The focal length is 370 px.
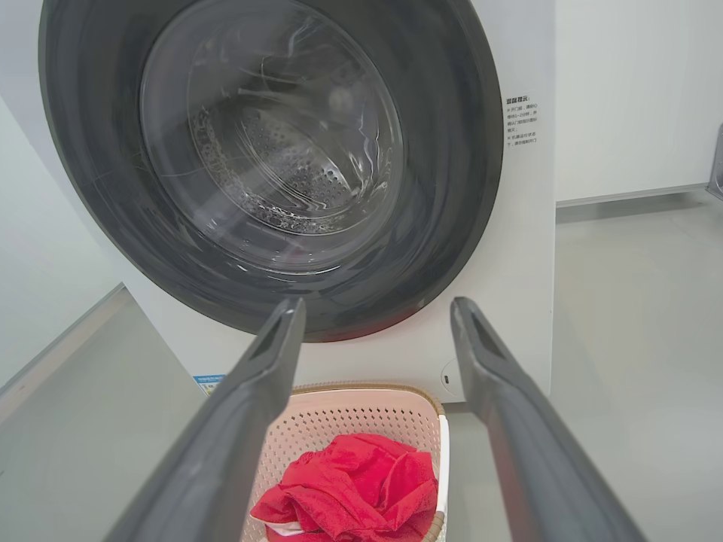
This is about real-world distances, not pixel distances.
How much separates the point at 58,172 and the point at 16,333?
63.6 cm

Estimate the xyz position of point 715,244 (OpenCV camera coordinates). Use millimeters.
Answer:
(854, -69, 809)

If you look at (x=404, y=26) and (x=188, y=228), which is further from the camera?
(x=188, y=228)

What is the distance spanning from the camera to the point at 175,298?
0.534 metres

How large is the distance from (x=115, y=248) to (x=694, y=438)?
0.862m

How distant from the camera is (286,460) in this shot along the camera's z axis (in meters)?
0.549

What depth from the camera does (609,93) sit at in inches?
33.21

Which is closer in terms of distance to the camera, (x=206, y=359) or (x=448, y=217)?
(x=448, y=217)

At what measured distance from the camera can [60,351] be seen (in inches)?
38.44

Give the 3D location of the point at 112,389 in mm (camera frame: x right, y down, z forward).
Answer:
(-566, 270, 856)

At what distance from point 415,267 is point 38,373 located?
1.002m

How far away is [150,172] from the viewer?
1.563 feet

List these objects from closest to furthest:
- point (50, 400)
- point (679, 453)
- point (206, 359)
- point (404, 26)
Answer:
point (404, 26)
point (679, 453)
point (206, 359)
point (50, 400)

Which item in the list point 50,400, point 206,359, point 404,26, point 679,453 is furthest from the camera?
point 50,400

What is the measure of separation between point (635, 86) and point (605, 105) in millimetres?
69

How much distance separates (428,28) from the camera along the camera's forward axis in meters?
0.331

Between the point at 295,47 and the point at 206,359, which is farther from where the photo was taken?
the point at 206,359

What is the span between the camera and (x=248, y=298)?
1.677 ft

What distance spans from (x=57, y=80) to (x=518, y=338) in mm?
613

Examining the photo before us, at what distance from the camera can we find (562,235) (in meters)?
1.033

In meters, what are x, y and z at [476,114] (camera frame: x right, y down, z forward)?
(0.110, -0.150, 0.353)

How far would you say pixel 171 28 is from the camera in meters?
0.385

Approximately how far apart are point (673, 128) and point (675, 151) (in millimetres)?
61
